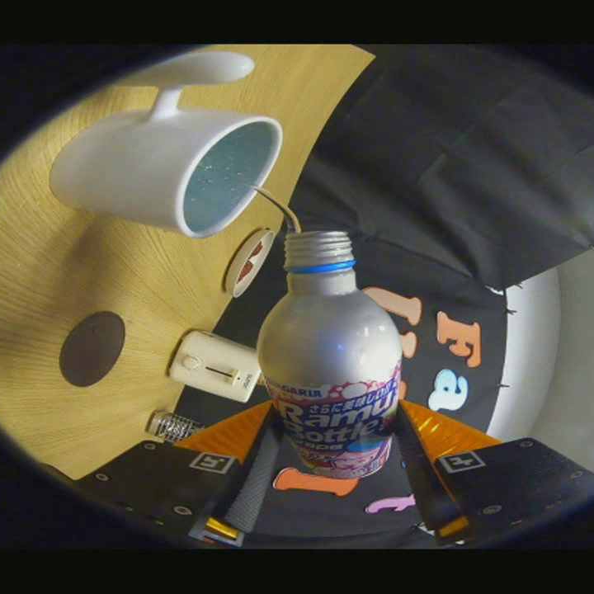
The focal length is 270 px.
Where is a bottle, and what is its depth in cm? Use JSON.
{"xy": [328, 339], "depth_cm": 9.6}
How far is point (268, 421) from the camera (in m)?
0.117
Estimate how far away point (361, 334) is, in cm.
9.9
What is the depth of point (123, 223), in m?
0.164
